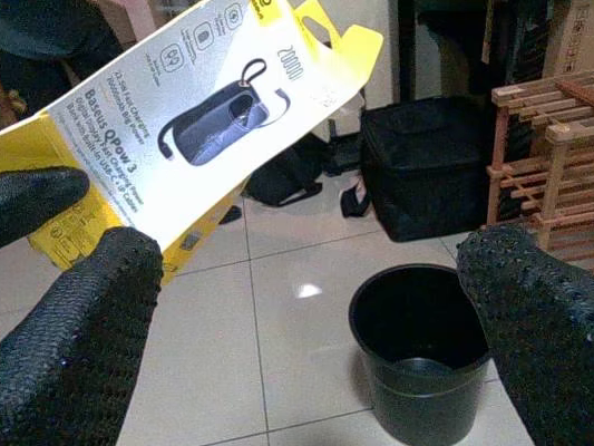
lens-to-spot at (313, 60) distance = 26.0 centimeters
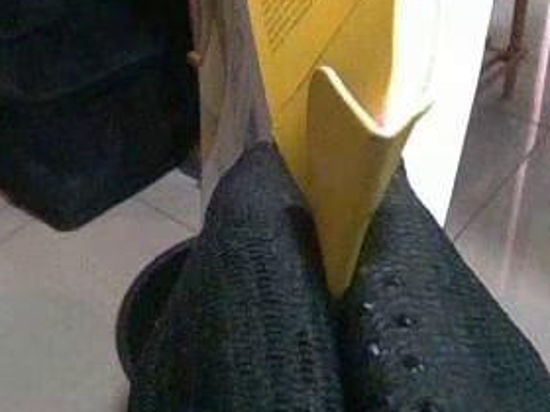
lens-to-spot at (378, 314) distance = 6.4 centimeters
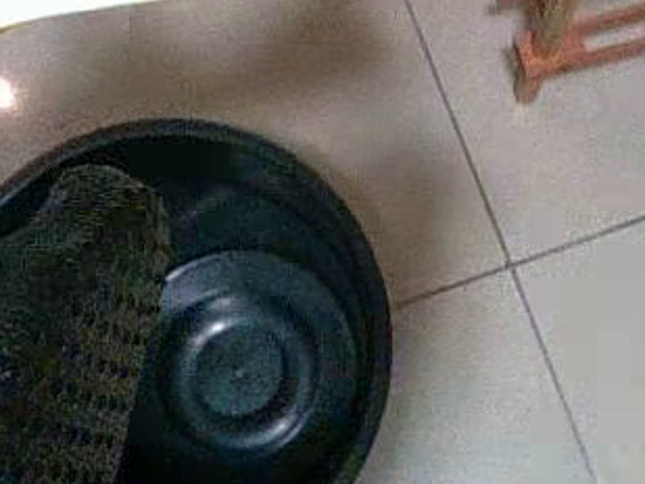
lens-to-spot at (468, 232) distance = 67.2 centimeters
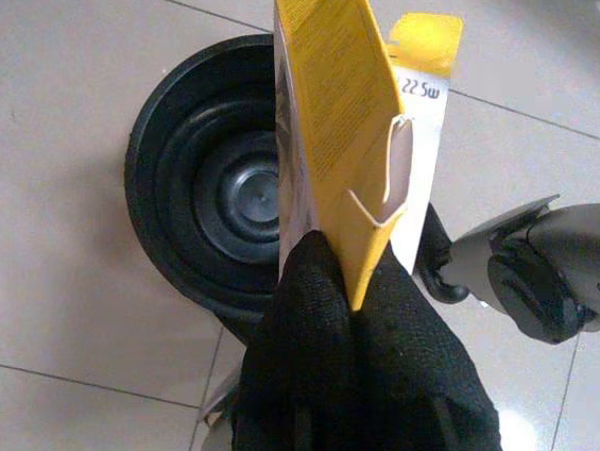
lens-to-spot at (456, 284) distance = 58.9 centimeters
